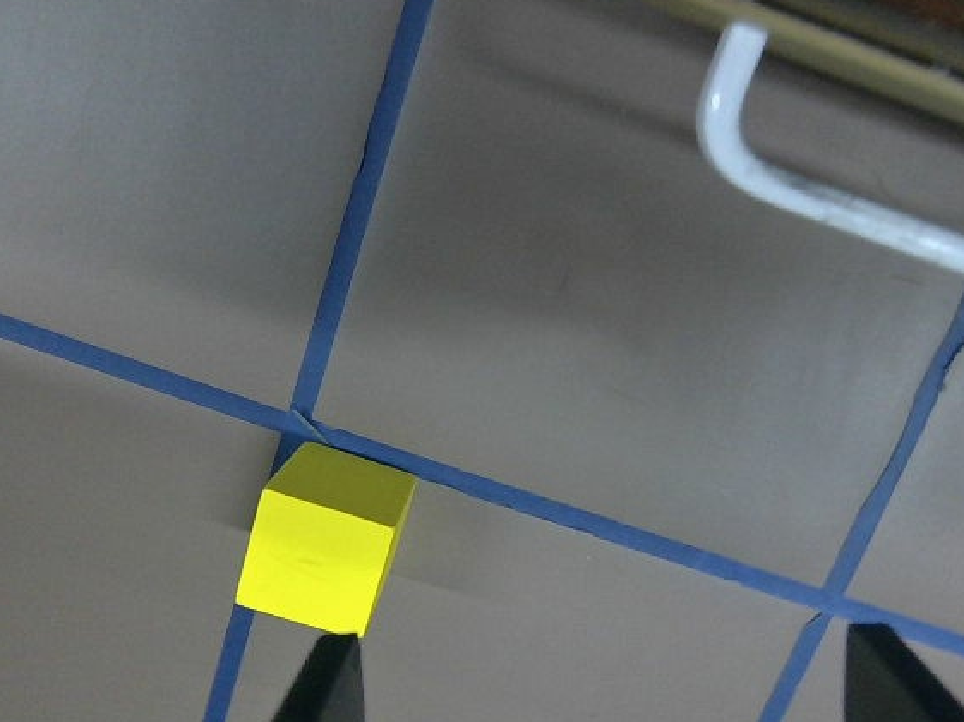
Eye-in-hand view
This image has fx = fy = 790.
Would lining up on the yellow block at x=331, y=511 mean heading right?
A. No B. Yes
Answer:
A
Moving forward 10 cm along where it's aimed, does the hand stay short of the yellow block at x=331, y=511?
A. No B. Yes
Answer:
B
